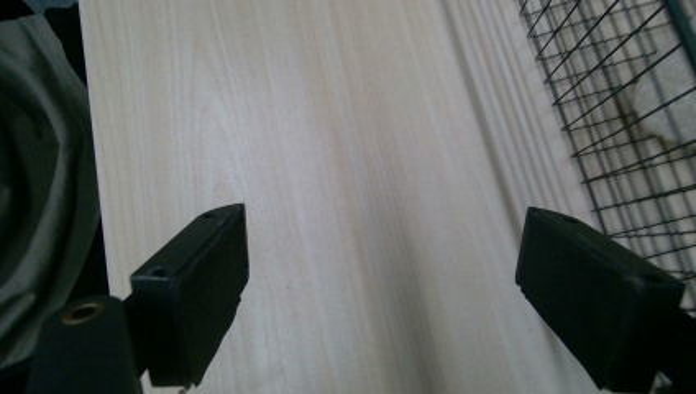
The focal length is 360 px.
- Can you tell if the point at (424, 171) is more than 0.1 meters away from the camera? Return JSON.
- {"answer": true}
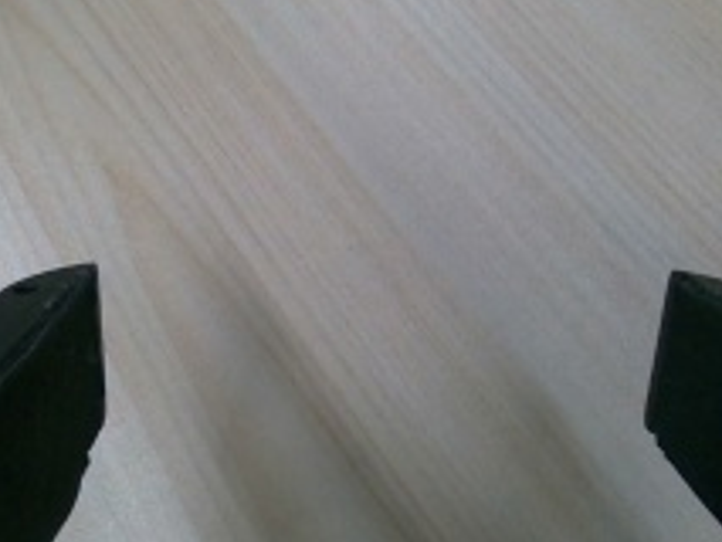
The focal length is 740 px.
- Can you tell if the point at (391, 110) is more than 0.061 meters away from the camera? Return JSON.
- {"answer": true}
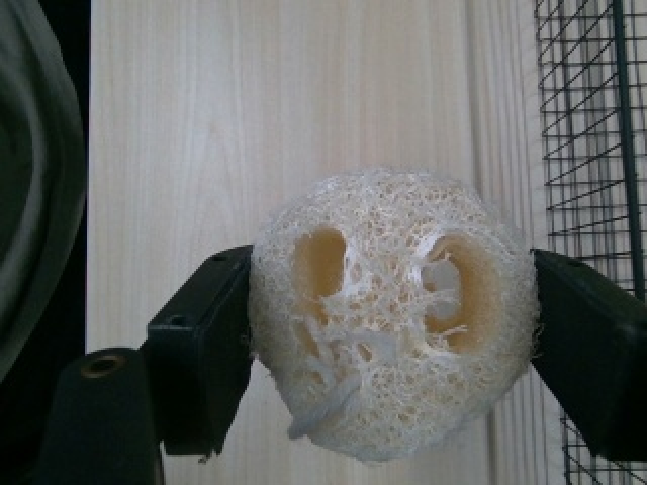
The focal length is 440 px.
- Can you tell if the point at (118, 265) is more than 0.5 meters away from the camera? Return JSON.
- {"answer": false}
